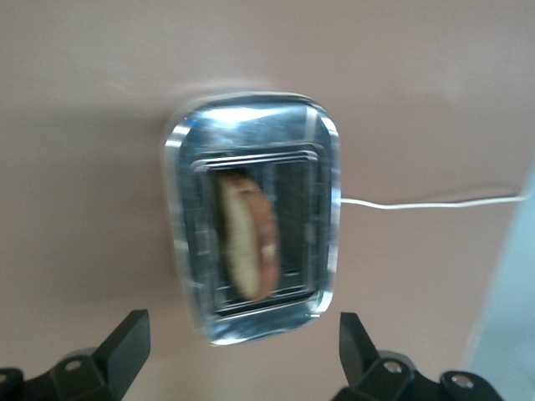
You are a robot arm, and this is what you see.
Please tell me the depth of the bread as seen from the camera. Give it in inches. Digits only. Answer: 10.5
Give your best guess for how wide the toaster is. Give it in inches. Digits only. Answer: 6.4
Length of the straight line joining the toaster at x=328, y=176 and the bread at x=246, y=243, in inches? Digits only. Answer: 4.0
